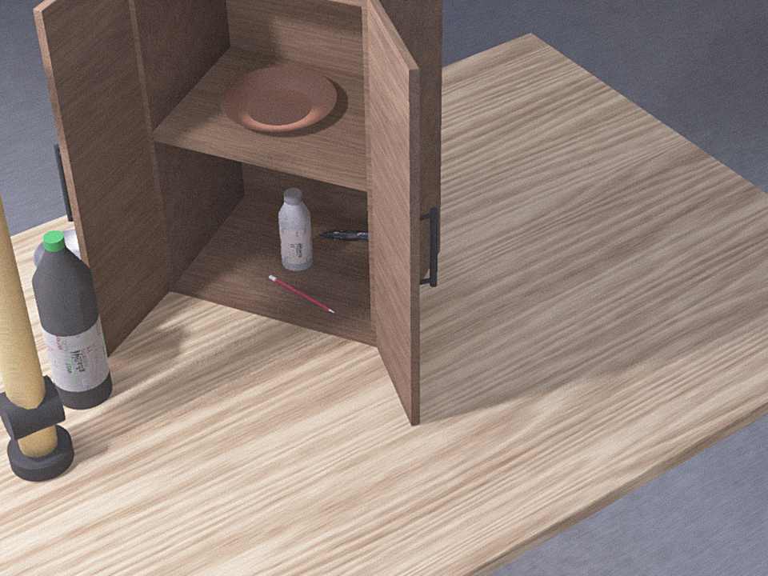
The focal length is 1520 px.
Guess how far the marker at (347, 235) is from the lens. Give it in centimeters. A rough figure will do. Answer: 263 centimetres.
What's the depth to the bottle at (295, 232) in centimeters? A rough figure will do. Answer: 252 centimetres.
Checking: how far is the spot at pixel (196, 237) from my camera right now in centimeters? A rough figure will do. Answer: 259 centimetres.
